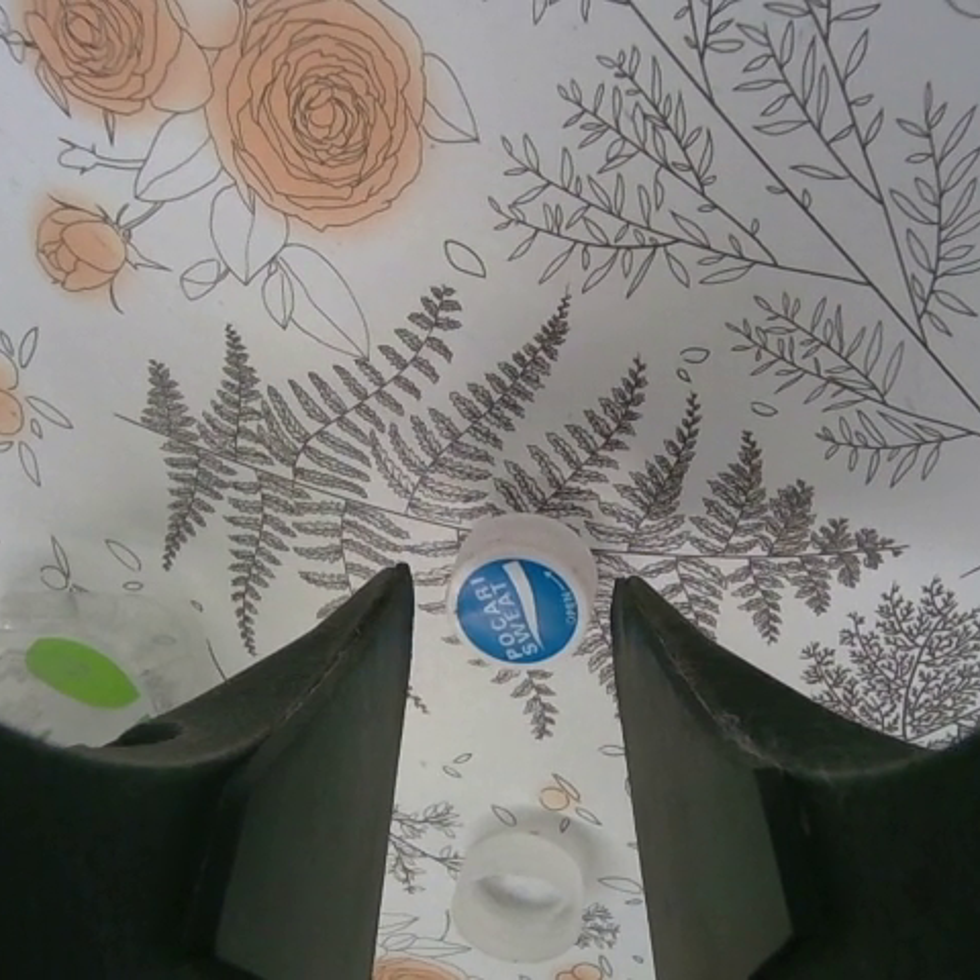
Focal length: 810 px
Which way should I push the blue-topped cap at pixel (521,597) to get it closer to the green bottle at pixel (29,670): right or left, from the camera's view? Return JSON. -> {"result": "left"}
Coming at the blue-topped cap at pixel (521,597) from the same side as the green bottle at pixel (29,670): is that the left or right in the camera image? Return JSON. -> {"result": "left"}
